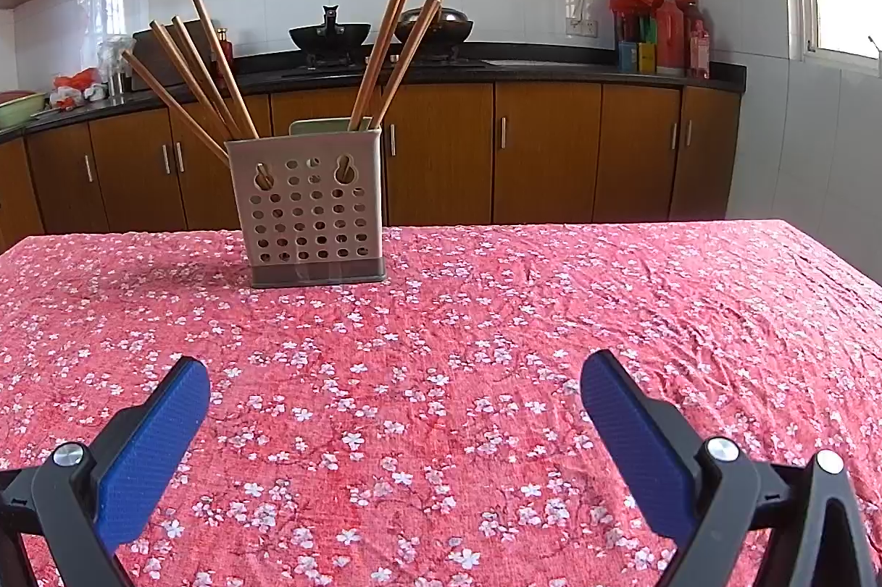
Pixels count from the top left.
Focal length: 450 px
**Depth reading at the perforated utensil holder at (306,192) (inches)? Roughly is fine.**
approximately 15 inches

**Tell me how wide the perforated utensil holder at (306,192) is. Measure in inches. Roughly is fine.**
approximately 5 inches

